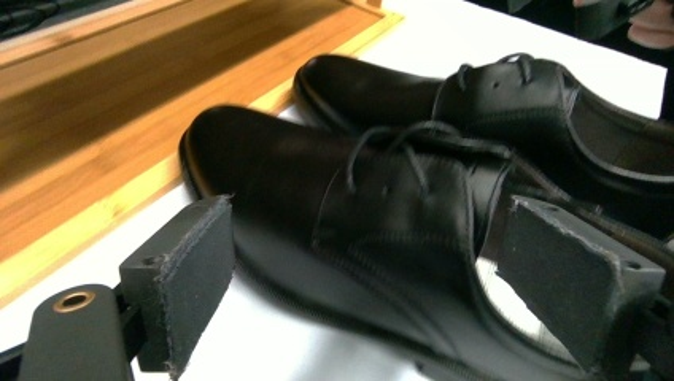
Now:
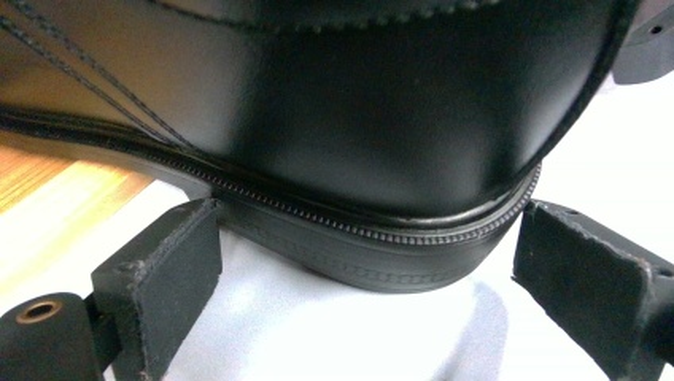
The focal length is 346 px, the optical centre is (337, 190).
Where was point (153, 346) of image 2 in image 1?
on the gripper
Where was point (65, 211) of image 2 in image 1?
[165, 176]
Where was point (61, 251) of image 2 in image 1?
[161, 193]
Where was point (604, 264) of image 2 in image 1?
on the gripper
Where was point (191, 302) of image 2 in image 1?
on the gripper
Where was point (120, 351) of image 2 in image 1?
on the gripper
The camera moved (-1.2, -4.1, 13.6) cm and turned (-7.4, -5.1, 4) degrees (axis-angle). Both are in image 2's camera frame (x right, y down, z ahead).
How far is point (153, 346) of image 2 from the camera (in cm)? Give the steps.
Same point in image 1: it moves with the camera, so can't triangulate
Estimated depth ≈ 6.5 cm
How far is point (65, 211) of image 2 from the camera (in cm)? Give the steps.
Same point in image 1: (165, 176)
Lens distortion: small
Corrected for the turn = (165, 176) rotated by (7.4, 5.1, -4) degrees = (198, 143)
Shift in x = 198 - 65 = 133 px
Pixels from centre = 198 - 337 = -139 px
Depth = (focal length × move right - pixels from centre × move ahead) / shift = (346 × (-1.2) - (-139) × 13.6) / 133 = (-415.2 - (-1890.4)) / 133 = 1475.2 / 133 = 11.1 cm
